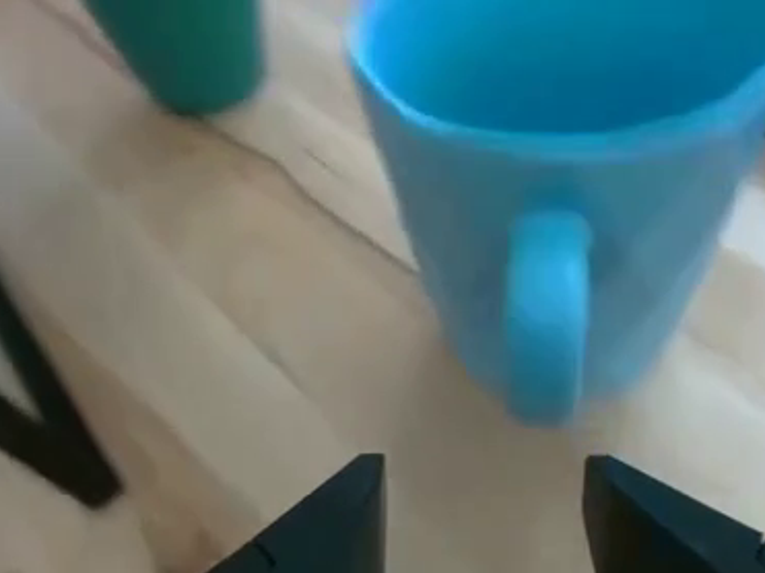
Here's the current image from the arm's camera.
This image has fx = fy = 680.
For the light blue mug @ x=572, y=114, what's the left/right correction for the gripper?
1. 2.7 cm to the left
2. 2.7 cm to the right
2
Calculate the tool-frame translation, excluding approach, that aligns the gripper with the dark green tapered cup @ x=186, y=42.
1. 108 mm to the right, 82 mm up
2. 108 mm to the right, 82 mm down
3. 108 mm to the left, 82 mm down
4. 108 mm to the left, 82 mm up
4
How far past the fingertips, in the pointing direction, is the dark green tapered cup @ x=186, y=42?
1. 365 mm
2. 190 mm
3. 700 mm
2
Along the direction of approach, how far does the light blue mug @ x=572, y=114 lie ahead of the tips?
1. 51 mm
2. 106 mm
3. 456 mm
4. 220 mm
2
